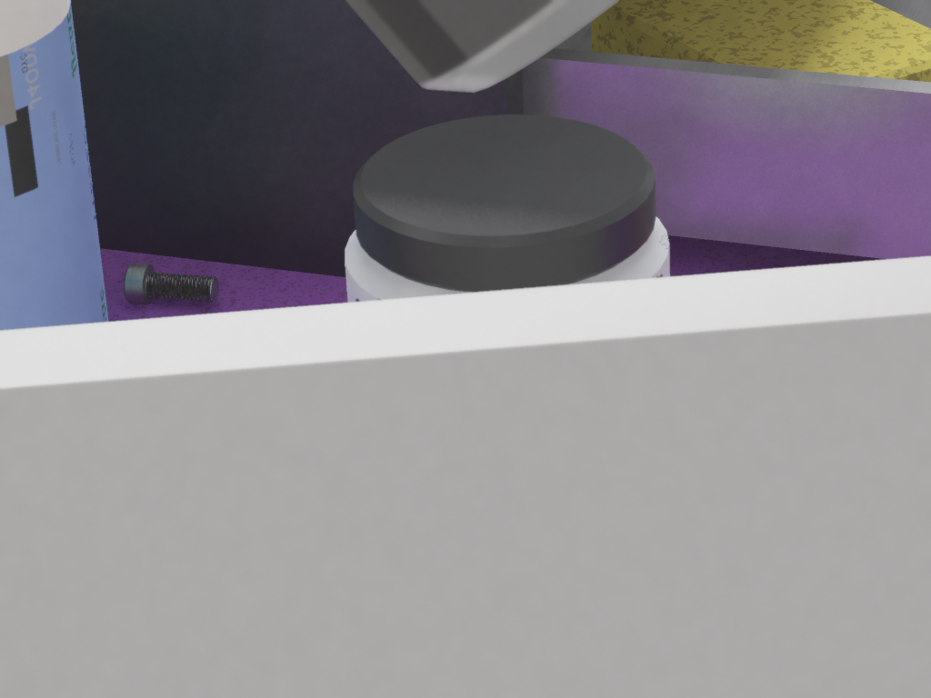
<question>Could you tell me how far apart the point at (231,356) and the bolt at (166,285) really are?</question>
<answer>approx. 418 mm</answer>
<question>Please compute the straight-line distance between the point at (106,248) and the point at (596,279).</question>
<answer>approx. 282 mm</answer>
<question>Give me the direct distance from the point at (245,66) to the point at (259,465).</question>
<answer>approx. 416 mm</answer>
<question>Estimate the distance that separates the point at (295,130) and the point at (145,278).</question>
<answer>approx. 64 mm</answer>
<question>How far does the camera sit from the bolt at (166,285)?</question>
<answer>approx. 883 mm</answer>
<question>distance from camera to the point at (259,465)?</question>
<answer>approx. 475 mm</answer>
